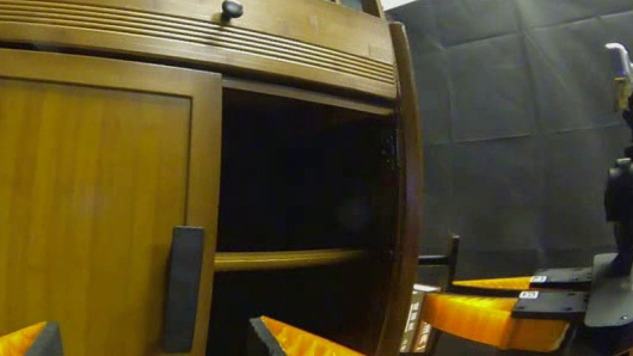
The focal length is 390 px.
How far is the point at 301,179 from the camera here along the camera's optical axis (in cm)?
77.6

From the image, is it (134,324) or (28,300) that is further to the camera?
(134,324)

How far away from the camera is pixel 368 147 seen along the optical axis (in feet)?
2.03

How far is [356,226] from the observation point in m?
0.63

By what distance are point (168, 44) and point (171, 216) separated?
21.1 centimetres

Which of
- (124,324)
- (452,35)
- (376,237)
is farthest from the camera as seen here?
(452,35)

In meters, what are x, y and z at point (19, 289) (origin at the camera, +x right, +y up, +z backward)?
(-0.266, -0.134, -0.270)

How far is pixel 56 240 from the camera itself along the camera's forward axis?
0.29 meters

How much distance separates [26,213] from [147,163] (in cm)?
13.5

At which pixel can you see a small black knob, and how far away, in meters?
(231, 8), 0.394 meters

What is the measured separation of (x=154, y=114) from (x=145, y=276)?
0.632 feet

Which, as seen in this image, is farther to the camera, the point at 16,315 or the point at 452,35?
the point at 452,35

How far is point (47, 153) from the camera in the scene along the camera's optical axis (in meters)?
0.29

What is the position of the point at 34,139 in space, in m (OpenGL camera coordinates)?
(-0.259, 0.039, -0.282)

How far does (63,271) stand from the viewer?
29.8 centimetres

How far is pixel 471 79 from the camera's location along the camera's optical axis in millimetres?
1226

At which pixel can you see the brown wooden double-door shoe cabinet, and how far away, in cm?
[176, 19], 37.4 cm

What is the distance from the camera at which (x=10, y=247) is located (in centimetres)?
26.5

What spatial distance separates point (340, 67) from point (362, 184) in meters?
0.22
